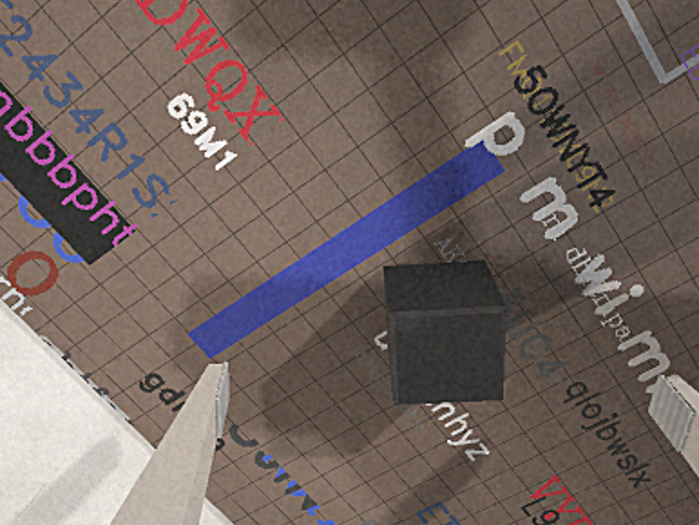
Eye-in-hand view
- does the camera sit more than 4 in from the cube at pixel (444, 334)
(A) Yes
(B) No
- (A) Yes
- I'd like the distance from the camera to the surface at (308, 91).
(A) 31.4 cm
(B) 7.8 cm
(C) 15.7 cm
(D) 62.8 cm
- (C) 15.7 cm
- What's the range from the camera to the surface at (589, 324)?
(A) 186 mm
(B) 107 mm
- (A) 186 mm
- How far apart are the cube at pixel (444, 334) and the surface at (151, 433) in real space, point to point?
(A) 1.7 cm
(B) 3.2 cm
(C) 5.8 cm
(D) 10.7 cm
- (D) 10.7 cm
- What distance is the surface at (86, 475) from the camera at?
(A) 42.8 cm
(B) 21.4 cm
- (B) 21.4 cm
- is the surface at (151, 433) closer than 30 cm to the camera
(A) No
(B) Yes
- (B) Yes
